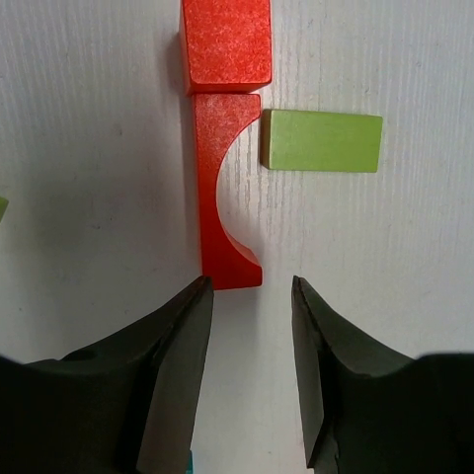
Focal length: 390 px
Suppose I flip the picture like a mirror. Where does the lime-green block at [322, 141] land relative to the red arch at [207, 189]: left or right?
Left.

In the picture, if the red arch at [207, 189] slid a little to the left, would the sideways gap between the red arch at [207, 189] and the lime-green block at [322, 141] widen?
Yes.

